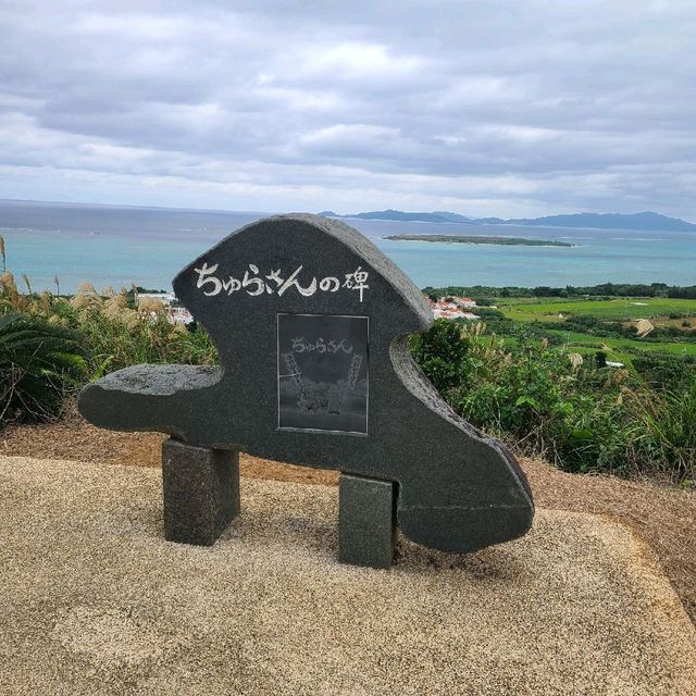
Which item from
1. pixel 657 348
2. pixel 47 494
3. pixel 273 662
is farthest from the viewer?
pixel 657 348

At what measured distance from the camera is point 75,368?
24.5ft

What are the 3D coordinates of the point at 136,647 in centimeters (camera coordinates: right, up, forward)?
(-102, -144, 353)

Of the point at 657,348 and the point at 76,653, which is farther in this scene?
the point at 657,348

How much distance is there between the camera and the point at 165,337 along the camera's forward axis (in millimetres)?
8328

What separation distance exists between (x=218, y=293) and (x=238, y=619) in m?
1.78

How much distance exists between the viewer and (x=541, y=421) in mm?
6922

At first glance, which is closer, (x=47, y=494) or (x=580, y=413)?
(x=47, y=494)

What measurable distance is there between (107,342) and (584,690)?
6.36 meters

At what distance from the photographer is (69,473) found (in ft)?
18.9

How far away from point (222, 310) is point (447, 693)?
7.62 feet

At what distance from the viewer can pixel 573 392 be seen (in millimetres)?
7672

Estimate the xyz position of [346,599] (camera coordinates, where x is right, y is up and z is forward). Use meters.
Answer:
(-0.01, -1.37, 3.98)

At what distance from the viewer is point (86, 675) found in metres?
3.33

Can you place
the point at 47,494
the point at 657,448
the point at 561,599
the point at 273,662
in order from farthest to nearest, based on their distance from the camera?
the point at 657,448
the point at 47,494
the point at 561,599
the point at 273,662

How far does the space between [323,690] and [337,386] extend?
1.58 metres

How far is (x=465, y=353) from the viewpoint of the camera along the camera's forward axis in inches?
279

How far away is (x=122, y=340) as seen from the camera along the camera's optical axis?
8.18 metres

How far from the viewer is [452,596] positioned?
405cm

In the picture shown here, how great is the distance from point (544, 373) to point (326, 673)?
4323 mm

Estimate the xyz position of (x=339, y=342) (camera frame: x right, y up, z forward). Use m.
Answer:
(-0.05, 0.03, 4.07)

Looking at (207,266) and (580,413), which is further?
(580,413)

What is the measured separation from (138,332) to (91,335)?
51cm
